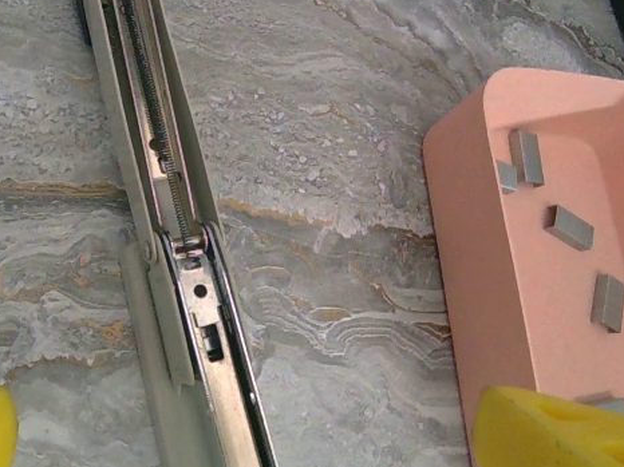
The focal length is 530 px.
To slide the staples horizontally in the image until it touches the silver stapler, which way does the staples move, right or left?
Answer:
Left.
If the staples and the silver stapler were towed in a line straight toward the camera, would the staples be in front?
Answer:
No.
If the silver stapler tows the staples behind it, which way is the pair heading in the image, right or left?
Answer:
Left.
